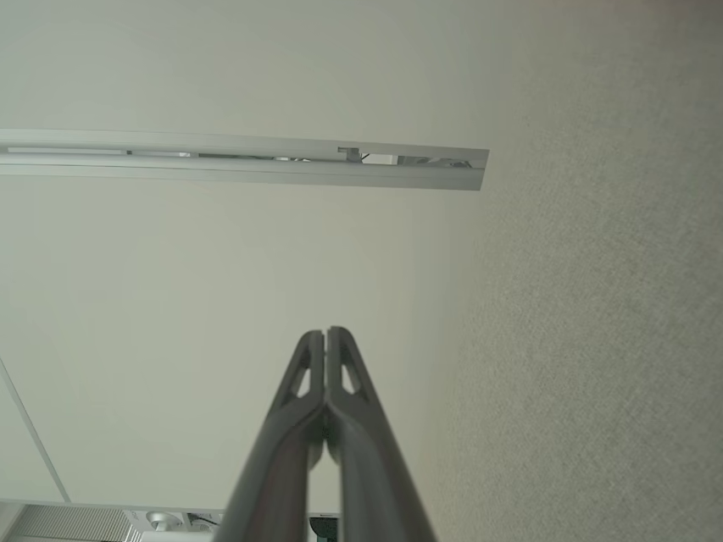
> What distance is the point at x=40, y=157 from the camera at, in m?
0.721 m.
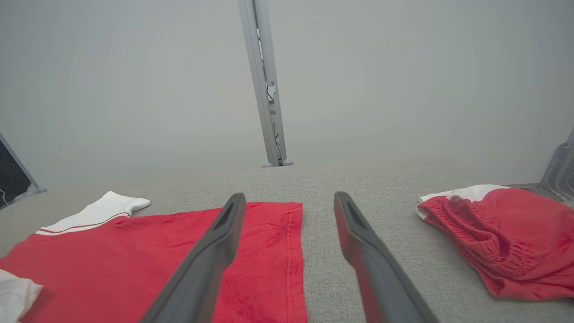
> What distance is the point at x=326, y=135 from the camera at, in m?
0.761 m.
